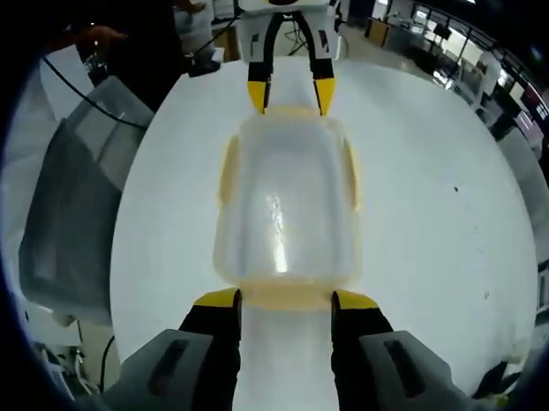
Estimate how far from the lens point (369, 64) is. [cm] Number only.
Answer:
42.5
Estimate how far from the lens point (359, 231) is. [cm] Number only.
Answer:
19.9
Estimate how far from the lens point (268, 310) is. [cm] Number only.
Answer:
16.9
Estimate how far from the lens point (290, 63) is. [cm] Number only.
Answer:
40.6
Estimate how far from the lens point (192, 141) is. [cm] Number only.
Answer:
27.8
